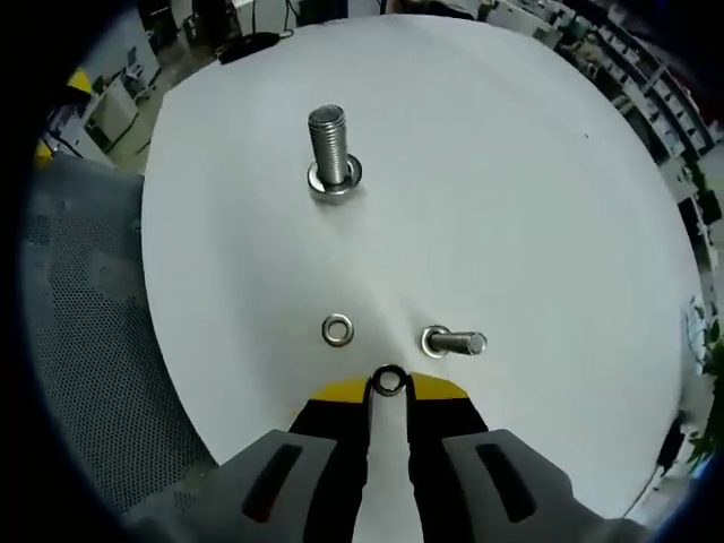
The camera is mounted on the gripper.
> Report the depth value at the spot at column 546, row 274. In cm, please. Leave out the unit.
16
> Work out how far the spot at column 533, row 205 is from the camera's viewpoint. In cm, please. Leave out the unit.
17
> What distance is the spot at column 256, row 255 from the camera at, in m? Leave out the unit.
0.15
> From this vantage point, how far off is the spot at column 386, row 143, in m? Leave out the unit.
0.18
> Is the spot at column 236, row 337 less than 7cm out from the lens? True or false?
false
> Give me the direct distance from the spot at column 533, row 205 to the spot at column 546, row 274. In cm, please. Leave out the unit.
6
